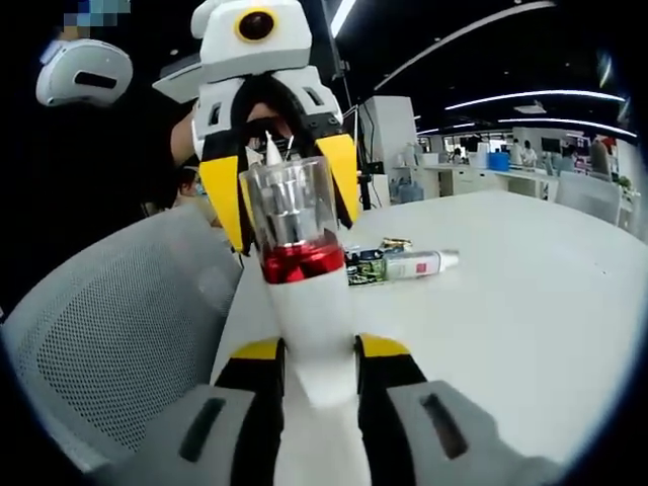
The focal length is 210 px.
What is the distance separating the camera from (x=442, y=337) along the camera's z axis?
0.166 m

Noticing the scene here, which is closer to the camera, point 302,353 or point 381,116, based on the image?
point 302,353

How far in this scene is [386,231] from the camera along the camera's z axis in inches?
19.01

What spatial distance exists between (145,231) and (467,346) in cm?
40.3

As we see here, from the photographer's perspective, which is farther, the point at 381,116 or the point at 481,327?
the point at 381,116

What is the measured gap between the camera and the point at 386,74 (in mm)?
3058

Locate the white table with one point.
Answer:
(527, 304)

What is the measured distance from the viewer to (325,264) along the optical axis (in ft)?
0.290

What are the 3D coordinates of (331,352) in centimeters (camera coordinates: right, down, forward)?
(0.5, 5.6, 9.8)

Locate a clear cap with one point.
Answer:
(289, 208)

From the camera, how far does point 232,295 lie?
33.4cm

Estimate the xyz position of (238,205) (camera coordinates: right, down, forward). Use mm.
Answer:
(-37, -17, 89)

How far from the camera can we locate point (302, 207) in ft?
0.280

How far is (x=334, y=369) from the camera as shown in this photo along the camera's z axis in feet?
0.337

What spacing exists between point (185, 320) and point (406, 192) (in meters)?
3.792

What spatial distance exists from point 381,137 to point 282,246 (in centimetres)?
462.9

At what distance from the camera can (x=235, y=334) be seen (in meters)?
0.222

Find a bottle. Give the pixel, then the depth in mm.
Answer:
(309, 304), 89 mm

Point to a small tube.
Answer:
[400, 265]

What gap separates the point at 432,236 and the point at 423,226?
2.92 inches

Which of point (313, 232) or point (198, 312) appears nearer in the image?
point (313, 232)

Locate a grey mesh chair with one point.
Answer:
[111, 324]
